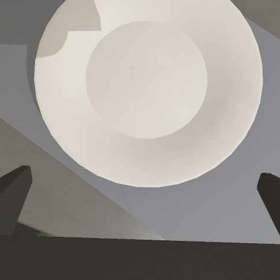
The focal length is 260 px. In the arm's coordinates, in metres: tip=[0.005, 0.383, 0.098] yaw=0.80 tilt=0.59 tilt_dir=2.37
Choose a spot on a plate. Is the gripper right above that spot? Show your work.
Plate: at (148, 86)
Where the gripper would land: (133, 172)
Offset right in the picture ≈ 0.013 m
Offset up in the picture ≈ 0.083 m
Picture right, in the arm's axes = (cos(yaw), sin(yaw)) = (cos(0.80), sin(0.80)) = (0.697, 0.717)
Picture up, in the arm's axes = (-sin(yaw), cos(yaw)) = (-0.717, 0.697)
Move = offset right × picture right + offset up × picture up = 0.013 × (0.697, 0.717) + 0.083 × (-0.717, 0.697) = (-0.050, 0.067) m
Target = tip + move = (0.005, 0.383) + (-0.050, 0.067) = (-0.045, 0.450) m
Length of the move = √((-0.050)² + 0.067²) = 0.084 m
Lined up (within 0.02 m)? 0.084 ≥ 0.02, so no
